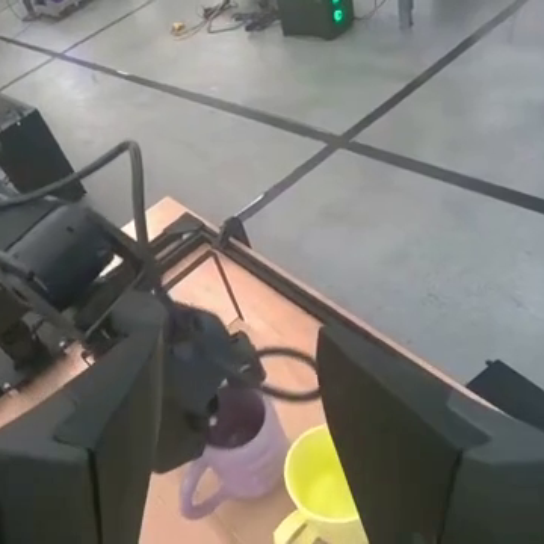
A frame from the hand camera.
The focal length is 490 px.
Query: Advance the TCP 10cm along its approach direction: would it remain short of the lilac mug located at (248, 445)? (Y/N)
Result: Y
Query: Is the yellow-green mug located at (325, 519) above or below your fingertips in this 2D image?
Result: below
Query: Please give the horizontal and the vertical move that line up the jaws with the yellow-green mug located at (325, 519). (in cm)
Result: right by 9.8cm, down by 29.2cm
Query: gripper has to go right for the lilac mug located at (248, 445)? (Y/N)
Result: Y
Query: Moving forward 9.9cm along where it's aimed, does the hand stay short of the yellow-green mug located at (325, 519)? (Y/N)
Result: Y
